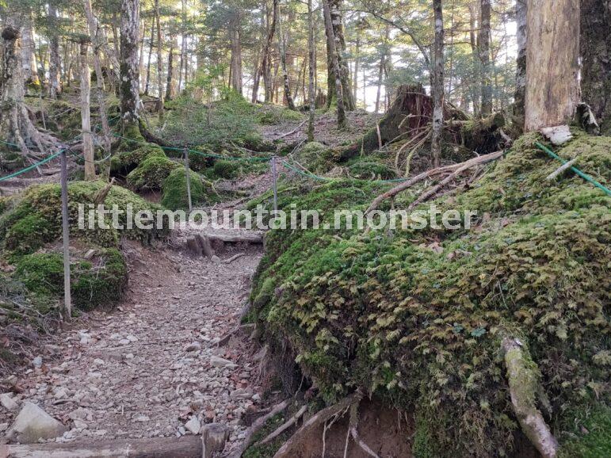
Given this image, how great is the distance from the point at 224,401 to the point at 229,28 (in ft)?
72.9

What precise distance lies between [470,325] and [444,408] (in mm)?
502

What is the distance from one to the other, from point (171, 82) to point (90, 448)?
25.0m

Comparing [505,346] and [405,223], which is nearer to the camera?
[505,346]

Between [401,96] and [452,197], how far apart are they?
19.2 feet

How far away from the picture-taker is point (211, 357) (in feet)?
14.9

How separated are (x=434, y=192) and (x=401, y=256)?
1440mm

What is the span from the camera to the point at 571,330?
2.49m

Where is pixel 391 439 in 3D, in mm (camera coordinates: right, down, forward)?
(527, 1305, 2818)

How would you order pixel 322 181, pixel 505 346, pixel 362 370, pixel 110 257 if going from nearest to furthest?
pixel 505 346, pixel 362 370, pixel 110 257, pixel 322 181

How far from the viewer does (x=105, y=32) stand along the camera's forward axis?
24917mm

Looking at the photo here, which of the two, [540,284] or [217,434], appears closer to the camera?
[540,284]

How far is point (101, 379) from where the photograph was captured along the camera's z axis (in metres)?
4.13

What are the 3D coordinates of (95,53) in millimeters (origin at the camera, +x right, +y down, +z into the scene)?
(-4725, -3946, 9811)

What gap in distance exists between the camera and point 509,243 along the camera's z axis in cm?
304

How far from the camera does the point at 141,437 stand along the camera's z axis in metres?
3.32

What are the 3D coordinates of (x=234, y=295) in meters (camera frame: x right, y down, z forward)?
(-1.01, 0.95, 6.33)

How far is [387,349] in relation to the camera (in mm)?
2878

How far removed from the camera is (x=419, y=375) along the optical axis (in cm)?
270

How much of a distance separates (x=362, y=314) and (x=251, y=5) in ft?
75.2

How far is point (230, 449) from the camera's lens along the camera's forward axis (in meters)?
3.21

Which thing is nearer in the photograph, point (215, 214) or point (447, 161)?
point (447, 161)

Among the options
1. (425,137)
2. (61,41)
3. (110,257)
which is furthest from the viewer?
(61,41)
